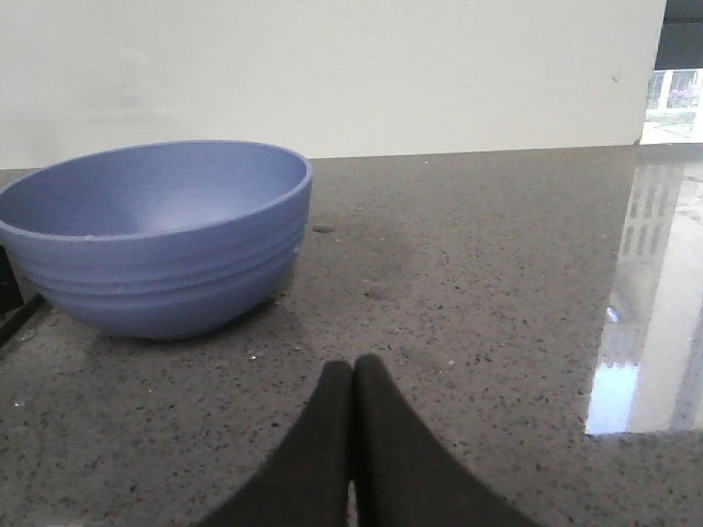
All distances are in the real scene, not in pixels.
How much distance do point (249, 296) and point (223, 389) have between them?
0.04m

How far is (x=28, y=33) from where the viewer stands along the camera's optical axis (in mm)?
504

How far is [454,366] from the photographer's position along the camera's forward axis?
0.24 meters

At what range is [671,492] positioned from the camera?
0.589 feet

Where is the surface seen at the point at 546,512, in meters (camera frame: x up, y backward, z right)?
(-0.083, -0.174, 0.061)

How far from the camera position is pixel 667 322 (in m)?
0.27

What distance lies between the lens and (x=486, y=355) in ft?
0.82

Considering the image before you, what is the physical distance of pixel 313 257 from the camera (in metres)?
0.35

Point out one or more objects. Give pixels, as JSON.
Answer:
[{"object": "periwinkle ribbed bowl", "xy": [159, 231]}]

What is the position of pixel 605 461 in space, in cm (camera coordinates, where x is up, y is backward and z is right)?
(-7.4, -19.1, 8.8)

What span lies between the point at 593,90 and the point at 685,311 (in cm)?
34.6

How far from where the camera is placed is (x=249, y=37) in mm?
523

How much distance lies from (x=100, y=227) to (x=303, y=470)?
272 mm

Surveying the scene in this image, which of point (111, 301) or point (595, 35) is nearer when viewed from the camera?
point (111, 301)

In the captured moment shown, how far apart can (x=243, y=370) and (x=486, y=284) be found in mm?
145

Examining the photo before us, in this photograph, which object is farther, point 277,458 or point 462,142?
point 462,142

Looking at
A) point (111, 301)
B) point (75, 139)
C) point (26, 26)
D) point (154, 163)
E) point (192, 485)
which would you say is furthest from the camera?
point (75, 139)

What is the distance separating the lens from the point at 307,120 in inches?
22.05
